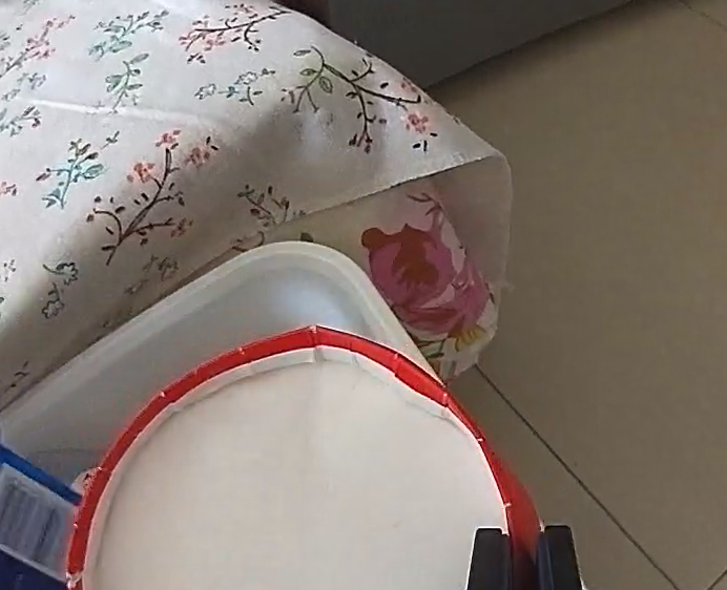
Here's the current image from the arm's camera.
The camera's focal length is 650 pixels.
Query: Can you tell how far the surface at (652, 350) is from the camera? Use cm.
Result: The camera is 50.6 cm from the surface at (652, 350).
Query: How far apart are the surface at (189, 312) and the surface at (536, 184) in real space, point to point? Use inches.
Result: Straight line: 17.1 in.
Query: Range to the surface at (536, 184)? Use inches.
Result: About 24.3 in from the camera.
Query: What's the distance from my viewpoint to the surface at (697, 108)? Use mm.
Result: About 655 mm from the camera.
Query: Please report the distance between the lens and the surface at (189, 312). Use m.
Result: 0.277 m.
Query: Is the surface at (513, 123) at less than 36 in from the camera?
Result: Yep
